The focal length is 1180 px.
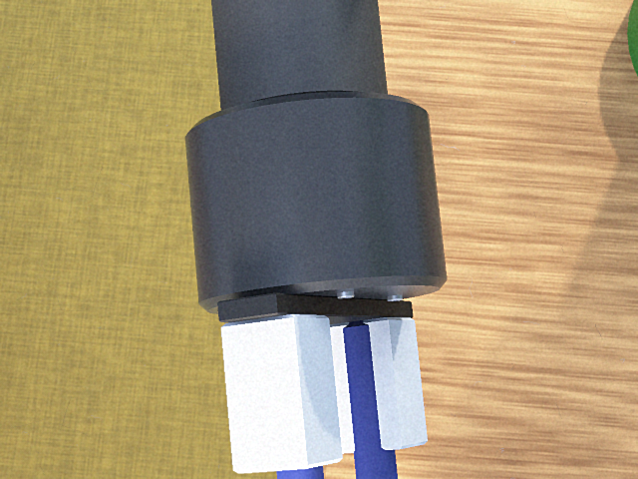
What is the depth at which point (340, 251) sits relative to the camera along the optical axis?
1.069ft

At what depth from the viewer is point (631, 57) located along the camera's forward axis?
0.682 metres

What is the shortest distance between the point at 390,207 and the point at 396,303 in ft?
0.199

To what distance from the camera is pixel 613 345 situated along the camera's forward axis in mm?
638

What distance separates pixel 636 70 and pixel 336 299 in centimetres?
39.2

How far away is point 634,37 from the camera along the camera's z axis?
2.206 feet

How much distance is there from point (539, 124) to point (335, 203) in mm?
372

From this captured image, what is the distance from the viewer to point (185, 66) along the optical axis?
1.518m

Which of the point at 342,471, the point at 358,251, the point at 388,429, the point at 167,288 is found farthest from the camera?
the point at 167,288

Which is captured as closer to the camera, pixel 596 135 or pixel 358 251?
pixel 358 251

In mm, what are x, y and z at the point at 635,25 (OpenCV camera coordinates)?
(180, -122, 670)

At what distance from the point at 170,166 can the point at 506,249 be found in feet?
2.889

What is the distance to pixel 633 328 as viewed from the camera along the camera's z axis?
641mm

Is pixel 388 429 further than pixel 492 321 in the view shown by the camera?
No

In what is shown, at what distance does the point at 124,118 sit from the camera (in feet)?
4.910

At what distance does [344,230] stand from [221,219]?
0.037 meters

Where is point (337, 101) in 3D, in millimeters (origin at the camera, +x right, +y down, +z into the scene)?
(5, -39, 332)

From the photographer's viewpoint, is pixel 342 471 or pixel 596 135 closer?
pixel 342 471

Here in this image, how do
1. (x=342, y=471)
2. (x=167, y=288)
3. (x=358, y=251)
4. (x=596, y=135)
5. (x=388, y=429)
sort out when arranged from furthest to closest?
(x=167, y=288)
(x=596, y=135)
(x=342, y=471)
(x=388, y=429)
(x=358, y=251)

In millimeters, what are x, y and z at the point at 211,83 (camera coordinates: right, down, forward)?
(-138, -201, 1511)

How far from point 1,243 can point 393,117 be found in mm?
1183

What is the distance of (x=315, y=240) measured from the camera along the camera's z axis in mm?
326

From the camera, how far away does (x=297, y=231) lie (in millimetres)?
327
